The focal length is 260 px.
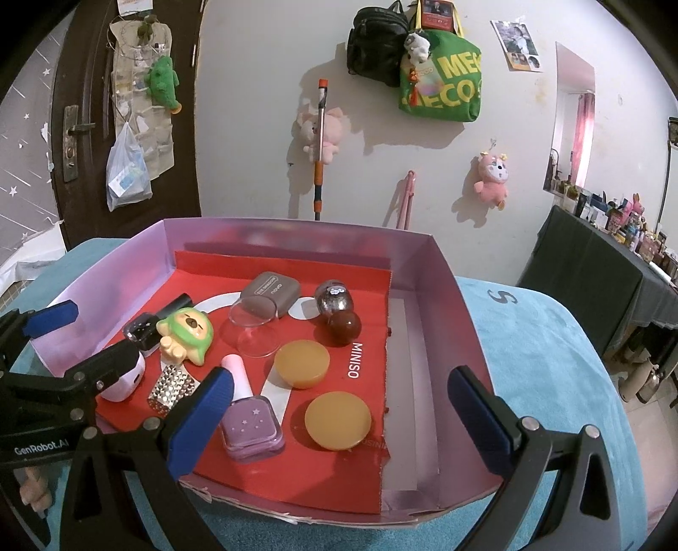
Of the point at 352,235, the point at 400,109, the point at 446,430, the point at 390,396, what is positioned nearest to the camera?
the point at 446,430

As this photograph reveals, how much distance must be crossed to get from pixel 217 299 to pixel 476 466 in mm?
255

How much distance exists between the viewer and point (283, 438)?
0.421 feet

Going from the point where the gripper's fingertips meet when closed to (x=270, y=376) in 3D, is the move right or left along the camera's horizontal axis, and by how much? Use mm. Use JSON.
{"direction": "left", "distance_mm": 51}

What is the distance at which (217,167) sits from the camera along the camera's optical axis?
1.092 meters

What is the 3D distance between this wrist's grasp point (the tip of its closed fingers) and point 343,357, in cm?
6.6

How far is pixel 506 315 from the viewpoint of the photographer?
250 millimetres

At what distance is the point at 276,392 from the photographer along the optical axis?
16.6cm

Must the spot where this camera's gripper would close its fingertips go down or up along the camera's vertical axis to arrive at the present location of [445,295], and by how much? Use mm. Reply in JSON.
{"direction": "up", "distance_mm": 36}

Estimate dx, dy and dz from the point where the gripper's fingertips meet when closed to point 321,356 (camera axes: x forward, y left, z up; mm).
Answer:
(44, 13, -6)

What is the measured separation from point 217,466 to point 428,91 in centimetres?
106.4

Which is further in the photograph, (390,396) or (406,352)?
(406,352)

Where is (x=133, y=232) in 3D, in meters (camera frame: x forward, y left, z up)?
(0.785, 0.831, 0.248)

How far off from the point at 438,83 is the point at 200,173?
1.186 m

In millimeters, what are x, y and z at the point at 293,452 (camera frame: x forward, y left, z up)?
(131, 27, -93)

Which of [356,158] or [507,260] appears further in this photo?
[507,260]

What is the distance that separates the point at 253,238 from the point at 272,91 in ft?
3.437

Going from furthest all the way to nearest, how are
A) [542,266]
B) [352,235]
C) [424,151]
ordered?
[542,266]
[424,151]
[352,235]

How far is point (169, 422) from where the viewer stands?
0.063 meters

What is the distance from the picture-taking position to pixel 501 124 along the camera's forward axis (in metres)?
0.793

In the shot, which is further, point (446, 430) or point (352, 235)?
point (352, 235)

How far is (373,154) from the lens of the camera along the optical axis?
0.990m

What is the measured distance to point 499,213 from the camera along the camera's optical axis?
1.035 meters

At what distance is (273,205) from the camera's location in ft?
3.893

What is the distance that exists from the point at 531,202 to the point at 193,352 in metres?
1.409

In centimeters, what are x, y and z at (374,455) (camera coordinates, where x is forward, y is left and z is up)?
(13.2, -2.1, -9.5)

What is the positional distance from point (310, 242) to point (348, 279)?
0.053 meters
